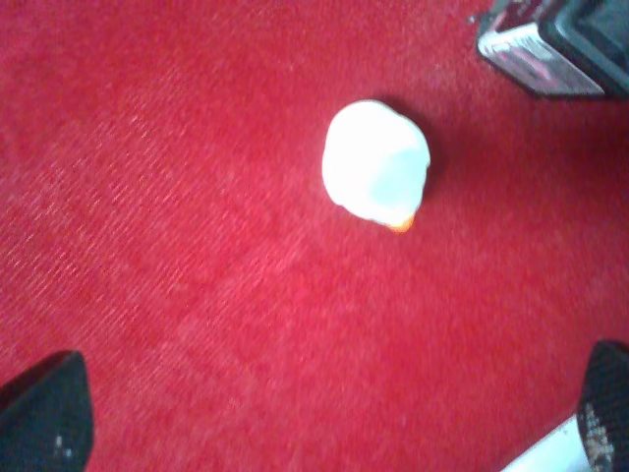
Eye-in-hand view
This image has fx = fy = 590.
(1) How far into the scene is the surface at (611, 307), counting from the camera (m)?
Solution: 0.278 m
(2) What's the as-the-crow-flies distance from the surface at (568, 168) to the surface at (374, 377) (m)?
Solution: 0.128 m
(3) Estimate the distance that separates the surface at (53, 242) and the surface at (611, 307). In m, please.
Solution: 0.254 m
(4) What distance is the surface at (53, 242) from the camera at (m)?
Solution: 0.264 m
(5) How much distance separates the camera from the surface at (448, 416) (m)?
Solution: 0.292 m
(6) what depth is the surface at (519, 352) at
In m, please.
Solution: 0.284 m
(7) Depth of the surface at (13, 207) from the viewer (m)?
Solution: 0.259 m
